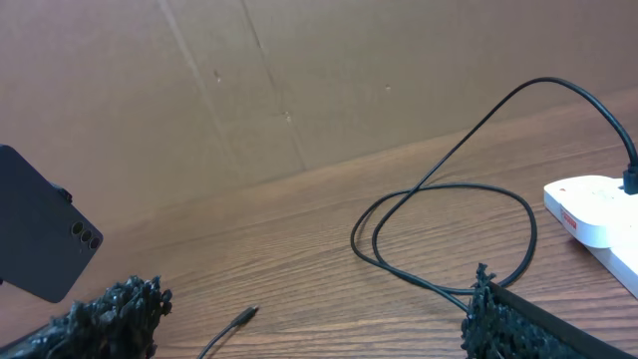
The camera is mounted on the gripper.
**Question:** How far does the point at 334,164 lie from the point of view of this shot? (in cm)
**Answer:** Around 64.2 cm.

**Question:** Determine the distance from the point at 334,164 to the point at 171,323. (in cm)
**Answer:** Looks like 38.7 cm.

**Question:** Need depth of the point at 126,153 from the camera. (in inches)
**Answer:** The depth is 27.6 in.

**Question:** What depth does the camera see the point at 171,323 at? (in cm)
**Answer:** The point at 171,323 sits about 39.0 cm away.

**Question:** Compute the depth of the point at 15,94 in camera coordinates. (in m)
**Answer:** Somewhere near 0.674 m.

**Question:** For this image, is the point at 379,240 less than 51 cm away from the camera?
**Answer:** yep

